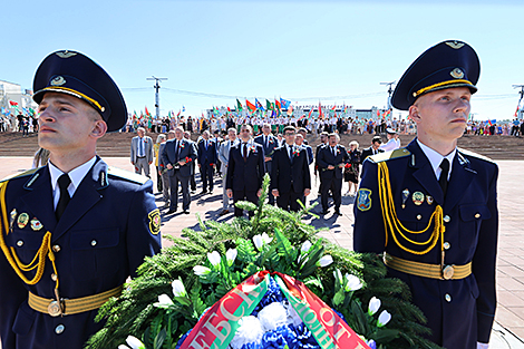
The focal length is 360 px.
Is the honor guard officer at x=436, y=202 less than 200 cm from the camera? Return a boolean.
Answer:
True
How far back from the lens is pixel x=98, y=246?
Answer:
Maybe 112.1 cm.
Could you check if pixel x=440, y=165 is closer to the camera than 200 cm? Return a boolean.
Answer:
True
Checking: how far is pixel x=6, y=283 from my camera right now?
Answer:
About 115.9 cm.
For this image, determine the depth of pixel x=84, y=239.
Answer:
The depth is 111.0 cm.
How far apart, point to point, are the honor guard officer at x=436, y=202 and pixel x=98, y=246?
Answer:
They're about 109.7 cm apart.
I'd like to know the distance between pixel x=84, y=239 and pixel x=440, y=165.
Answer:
Just about 118.5 cm.
